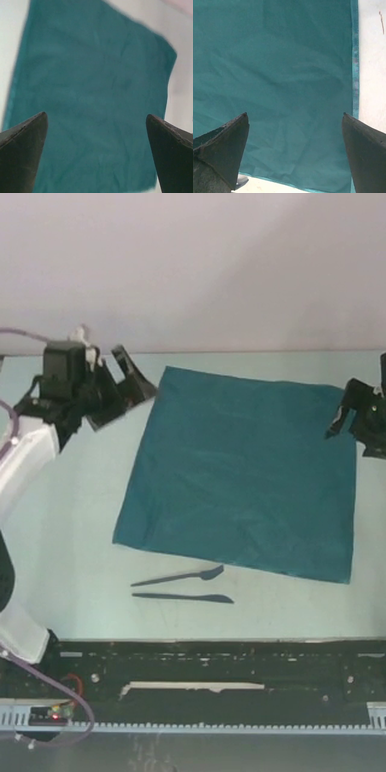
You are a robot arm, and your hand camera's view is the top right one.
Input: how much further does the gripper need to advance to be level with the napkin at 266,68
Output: Along the gripper's pointing direction, the napkin at 266,68 lies ahead of the fingertips by 0.128 m.
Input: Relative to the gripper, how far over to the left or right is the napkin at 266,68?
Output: The left/right gap between the gripper fingers and the napkin at 266,68 measures 0.047 m left.
